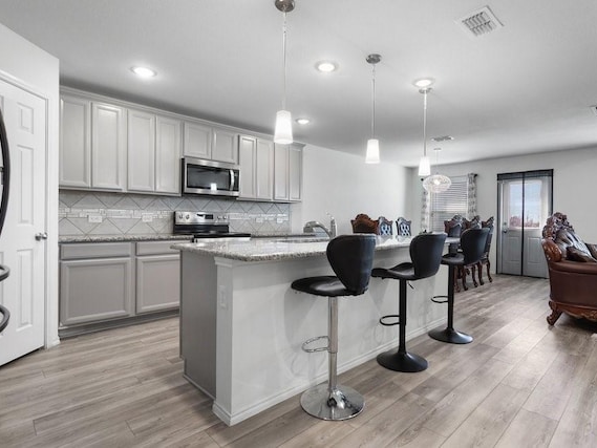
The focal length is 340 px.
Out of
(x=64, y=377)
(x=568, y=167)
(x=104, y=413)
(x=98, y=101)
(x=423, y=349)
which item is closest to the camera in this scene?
(x=104, y=413)

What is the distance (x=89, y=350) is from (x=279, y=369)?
1.84m

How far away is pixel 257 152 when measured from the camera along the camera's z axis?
196 inches

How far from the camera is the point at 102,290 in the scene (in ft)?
11.1

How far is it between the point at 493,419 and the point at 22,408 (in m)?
2.71

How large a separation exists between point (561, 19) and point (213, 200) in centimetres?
408

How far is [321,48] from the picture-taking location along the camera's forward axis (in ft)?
8.85

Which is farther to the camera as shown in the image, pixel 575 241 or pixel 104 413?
pixel 575 241

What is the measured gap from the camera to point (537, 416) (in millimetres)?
1918

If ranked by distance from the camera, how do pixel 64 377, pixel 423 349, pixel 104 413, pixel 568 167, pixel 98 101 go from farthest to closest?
1. pixel 568 167
2. pixel 98 101
3. pixel 423 349
4. pixel 64 377
5. pixel 104 413

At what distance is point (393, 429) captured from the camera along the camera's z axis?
181 cm

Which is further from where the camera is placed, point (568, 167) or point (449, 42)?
point (568, 167)

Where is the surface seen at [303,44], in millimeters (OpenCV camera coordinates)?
(43, -1392, 2644)

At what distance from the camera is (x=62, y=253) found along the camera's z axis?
3179mm

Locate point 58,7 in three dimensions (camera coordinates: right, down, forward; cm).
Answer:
(-157, -141, 228)

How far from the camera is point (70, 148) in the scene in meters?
3.41

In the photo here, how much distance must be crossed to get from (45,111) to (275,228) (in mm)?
3400

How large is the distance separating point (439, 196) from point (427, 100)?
4.86m

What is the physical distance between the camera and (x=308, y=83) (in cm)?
339

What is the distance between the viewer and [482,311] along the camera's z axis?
4.15 meters

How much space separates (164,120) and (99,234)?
1.50m

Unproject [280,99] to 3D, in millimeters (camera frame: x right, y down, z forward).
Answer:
(-198, -1414, 3868)
